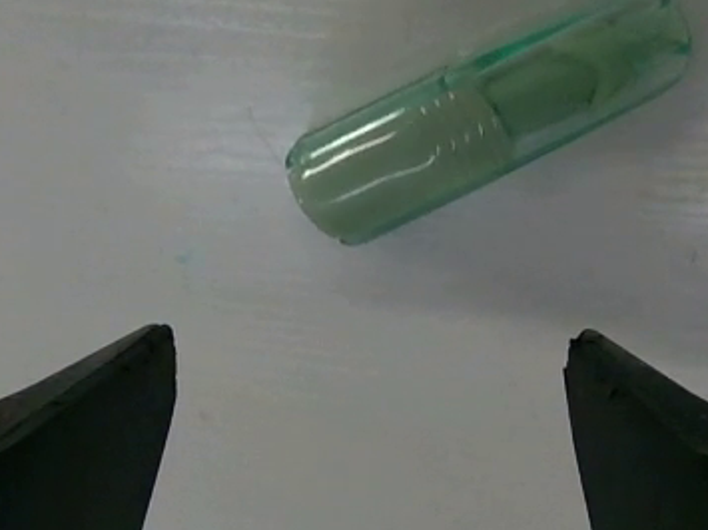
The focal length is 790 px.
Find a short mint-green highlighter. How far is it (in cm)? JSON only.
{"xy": [489, 112], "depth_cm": 14.8}
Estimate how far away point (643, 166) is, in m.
0.160
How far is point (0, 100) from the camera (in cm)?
18.7
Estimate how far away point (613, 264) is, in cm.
17.4
